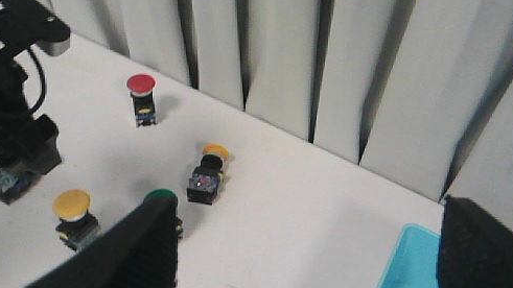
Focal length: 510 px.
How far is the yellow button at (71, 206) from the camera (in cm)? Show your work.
Real size ≈ 3.4 cm
Edges: (71, 190), (71, 219)
Size in pixels = 219 - 190 = 29 px
Distance from the camera = focal length * real size / size in pixels = 510 * 3.4 / 29 = 59.8 cm
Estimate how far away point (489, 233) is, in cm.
9.5
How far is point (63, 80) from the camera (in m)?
0.824
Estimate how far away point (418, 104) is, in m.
0.619
